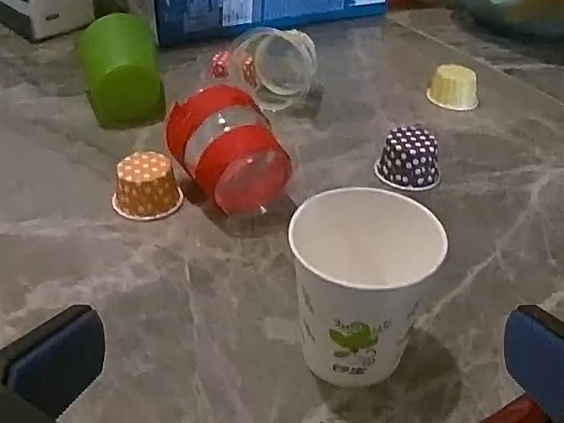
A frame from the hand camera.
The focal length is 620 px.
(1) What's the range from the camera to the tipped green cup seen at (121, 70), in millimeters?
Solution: ~481 mm
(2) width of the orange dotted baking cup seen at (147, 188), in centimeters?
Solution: ~4.2 cm
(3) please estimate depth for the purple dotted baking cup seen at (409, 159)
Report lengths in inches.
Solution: ~17.1 in
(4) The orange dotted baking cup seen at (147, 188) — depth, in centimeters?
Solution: ~39.2 cm
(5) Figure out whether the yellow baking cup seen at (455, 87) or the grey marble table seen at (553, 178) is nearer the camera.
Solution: the grey marble table
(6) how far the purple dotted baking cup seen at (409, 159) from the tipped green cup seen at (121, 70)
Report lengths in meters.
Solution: ~0.238 m
